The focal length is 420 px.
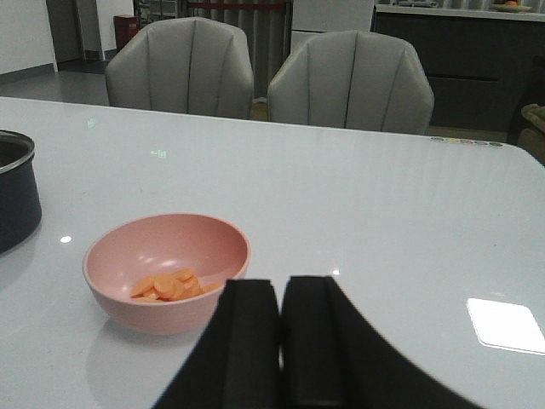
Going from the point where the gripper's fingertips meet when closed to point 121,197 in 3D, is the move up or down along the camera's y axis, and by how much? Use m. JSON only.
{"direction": "up", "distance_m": 0.028}

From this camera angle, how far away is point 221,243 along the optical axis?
0.404m

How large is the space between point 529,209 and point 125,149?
0.635m

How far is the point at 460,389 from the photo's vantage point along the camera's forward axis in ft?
1.023

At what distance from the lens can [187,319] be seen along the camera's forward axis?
1.026 ft

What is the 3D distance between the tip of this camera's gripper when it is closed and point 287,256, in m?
0.340

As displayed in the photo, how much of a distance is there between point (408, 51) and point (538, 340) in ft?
3.349

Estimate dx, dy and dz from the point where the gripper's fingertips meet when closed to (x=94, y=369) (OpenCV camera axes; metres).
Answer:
(-0.132, 0.097, 0.196)

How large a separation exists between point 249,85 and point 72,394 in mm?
1077

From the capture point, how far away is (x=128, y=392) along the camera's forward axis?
0.296m

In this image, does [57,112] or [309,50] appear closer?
[57,112]

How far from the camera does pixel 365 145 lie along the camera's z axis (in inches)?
31.76

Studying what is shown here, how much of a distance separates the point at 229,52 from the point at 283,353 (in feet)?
4.331

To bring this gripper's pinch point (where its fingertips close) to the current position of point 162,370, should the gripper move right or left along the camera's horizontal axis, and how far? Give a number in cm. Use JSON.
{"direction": "left", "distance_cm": 8.3}

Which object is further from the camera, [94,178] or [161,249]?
[94,178]

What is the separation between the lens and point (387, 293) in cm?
40.7

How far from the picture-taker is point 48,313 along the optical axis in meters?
0.364

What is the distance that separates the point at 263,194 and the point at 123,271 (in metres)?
0.251

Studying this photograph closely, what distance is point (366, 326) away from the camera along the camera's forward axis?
0.289 ft

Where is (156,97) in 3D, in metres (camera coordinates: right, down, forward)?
(-0.375, -0.320, 1.390)

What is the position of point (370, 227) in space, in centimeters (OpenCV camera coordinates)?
(12.5, 4.1, 51.9)

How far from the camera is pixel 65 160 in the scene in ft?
2.197

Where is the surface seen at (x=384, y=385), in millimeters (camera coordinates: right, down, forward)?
(19, 32, 70)

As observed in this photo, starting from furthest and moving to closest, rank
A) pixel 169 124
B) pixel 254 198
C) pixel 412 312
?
pixel 169 124
pixel 254 198
pixel 412 312

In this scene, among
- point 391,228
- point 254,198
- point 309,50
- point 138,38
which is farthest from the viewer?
point 138,38

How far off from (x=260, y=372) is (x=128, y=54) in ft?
4.582

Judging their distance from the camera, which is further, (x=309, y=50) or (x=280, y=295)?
(x=309, y=50)
